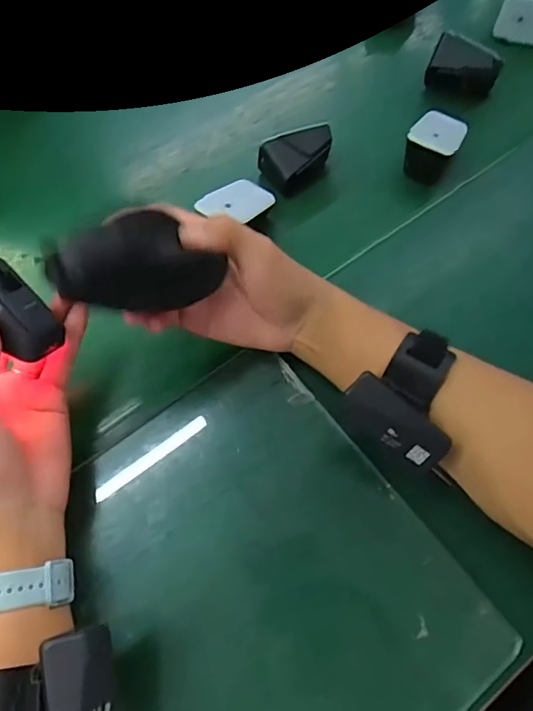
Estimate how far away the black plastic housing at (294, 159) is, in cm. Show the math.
Opposite edges: (258, 153), (329, 153)
Physical size: about 6.6 cm
Apparent size = 329 - 258 = 71 px
Focal length: about 520 px
Depth = focal length * physical size / apparent size = 520 * 6.6 / 71 = 48.3 cm
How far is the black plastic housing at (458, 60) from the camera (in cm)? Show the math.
Opposite edges: (431, 55), (495, 82)
Physical size: about 7.1 cm
Apparent size = sqrt((495 - 431)^2 + (82 - 55)^2) = 69 px
Depth = focal length * physical size / apparent size = 520 * 7.1 / 69 = 53.5 cm
